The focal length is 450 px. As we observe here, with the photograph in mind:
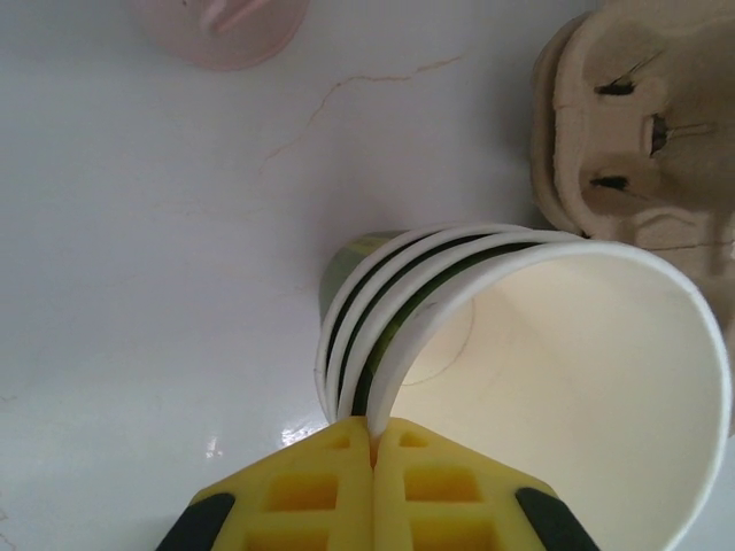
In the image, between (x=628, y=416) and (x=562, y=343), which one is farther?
(x=562, y=343)

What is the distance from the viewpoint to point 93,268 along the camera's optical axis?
0.24 m

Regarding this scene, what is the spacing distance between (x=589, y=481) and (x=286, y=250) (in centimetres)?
17.7

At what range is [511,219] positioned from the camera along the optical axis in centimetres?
25.9

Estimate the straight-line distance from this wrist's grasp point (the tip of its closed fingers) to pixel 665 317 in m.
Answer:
0.07

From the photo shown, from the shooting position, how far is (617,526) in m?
0.11

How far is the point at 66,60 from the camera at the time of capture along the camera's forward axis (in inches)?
8.73

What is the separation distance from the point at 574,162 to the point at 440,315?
143 mm

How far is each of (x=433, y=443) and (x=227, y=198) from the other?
7.72 inches

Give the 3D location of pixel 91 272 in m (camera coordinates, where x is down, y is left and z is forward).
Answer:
(-0.001, 0.147, 0.238)

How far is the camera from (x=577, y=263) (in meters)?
0.11

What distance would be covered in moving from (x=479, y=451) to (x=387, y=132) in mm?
167

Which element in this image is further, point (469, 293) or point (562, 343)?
point (562, 343)

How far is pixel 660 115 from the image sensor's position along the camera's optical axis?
23.0cm

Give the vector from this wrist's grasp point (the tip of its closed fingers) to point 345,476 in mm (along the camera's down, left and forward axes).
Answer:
(-4, 5, -25)

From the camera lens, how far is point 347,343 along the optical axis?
0.385 ft

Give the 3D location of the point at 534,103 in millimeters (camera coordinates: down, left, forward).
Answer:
(-76, -74, 199)

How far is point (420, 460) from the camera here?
0.07 meters

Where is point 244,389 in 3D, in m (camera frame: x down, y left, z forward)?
(0.066, 0.071, 0.257)

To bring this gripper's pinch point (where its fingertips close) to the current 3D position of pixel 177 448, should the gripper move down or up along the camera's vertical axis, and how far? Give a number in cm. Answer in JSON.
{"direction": "down", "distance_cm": 6.5}

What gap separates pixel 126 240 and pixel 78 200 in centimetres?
3.1

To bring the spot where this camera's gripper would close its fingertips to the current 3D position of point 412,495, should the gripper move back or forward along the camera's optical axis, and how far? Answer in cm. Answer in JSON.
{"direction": "back", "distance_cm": 2.3}

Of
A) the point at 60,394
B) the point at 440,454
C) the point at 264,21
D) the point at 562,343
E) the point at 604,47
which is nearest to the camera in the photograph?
the point at 440,454

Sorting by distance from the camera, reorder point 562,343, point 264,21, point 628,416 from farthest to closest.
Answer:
point 264,21 → point 562,343 → point 628,416

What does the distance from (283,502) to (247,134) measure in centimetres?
20.5

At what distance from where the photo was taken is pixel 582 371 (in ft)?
0.44
